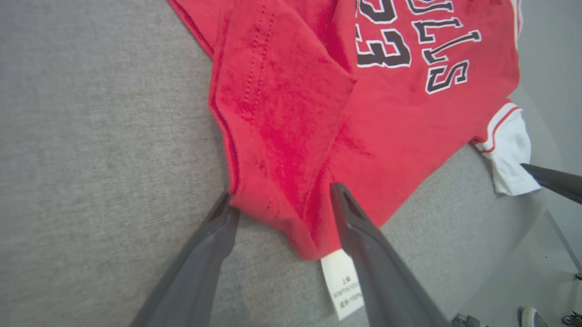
depth check: point (404, 172) vs point (136, 107), which is farther
=> point (404, 172)
Which is more close to camera, the small white care label at pixel (343, 284) or point (505, 34)?
=> Going with the small white care label at pixel (343, 284).
Which is further into the scene, point (238, 282) or point (449, 146)?
=> Point (449, 146) is the farther one.
Is the separation between point (237, 253) and the camera under 70 mm? Reply YES or NO.
=> NO
dist point (237, 253) to the small white care label at pixel (343, 284) in mm?
=> About 59 mm, straight-line.
So is point (275, 213) further from the camera than 200 mm, would you say? Reply YES or NO.
=> NO
Checking: how far is point (136, 107) from point (404, 172) in mm?
=> Around 154 mm, point to point.
